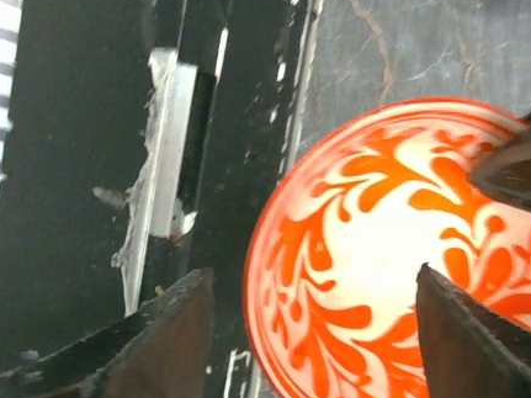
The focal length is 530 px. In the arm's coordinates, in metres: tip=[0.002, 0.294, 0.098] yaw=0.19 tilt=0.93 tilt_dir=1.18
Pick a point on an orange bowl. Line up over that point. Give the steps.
Orange bowl: at (375, 208)
Going straight down, the gripper lands at: (269, 263)
Gap right in the image ≈ 0.052 m
Gap up in the image ≈ 0.012 m
Image right, in the arm's axes = (cos(yaw), sin(yaw)) = (cos(0.19), sin(0.19)) = (0.982, 0.189)
Image up, in the arm's axes = (-sin(yaw), cos(yaw)) = (-0.189, 0.982)
Move = gap right · image right + gap up · image up = 0.052 · (0.982, 0.189) + 0.012 · (-0.189, 0.982) = (0.049, 0.022) m
Goal = tip + move = (0.002, 0.294) + (0.049, 0.022) = (0.051, 0.316) m
Distance to move = √(0.049² + 0.022²) = 0.054 m
Already lined up (within 0.02 m)? 0.054 ≥ 0.02, so no
